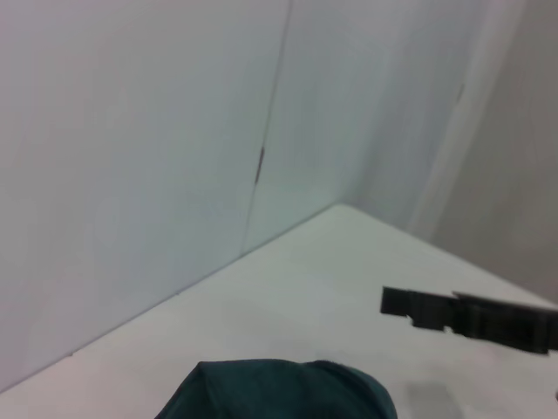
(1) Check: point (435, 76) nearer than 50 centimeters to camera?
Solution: no
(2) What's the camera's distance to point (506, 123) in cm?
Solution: 127.2 centimeters or so.
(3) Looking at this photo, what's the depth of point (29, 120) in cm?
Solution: It's 32.2 centimeters away.
